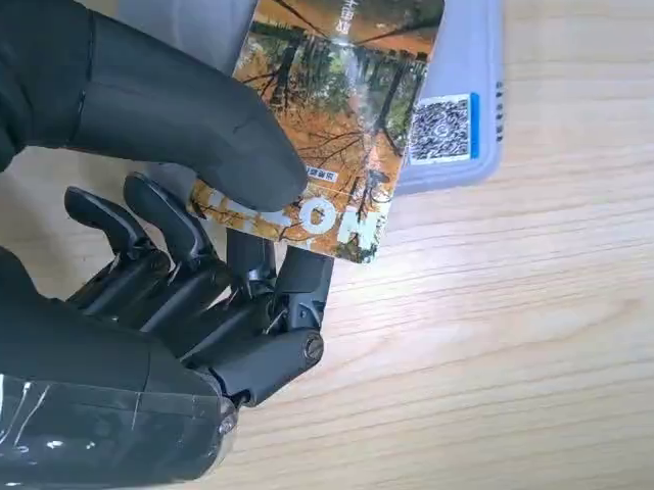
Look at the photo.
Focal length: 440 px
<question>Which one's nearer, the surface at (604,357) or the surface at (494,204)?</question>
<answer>surface at (494,204)</answer>
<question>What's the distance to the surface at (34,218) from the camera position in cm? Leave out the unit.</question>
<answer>17.5</answer>
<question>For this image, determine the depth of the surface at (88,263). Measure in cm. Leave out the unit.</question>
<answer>18.2</answer>
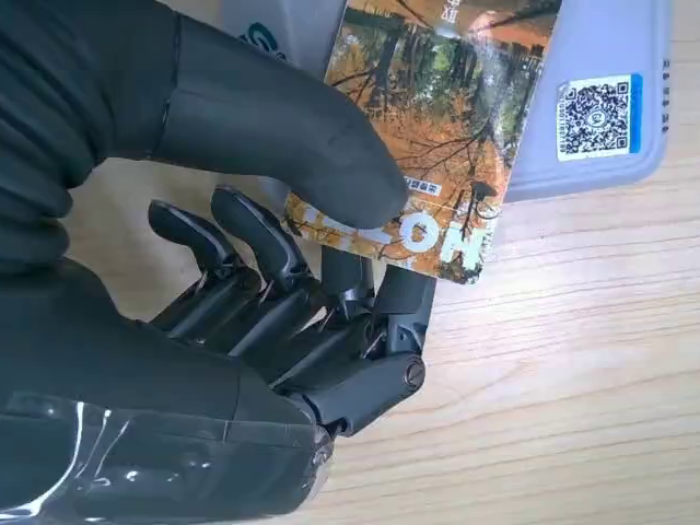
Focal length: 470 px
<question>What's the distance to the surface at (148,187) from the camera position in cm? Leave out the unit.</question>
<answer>18.0</answer>
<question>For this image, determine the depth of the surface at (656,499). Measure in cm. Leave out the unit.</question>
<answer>20.7</answer>
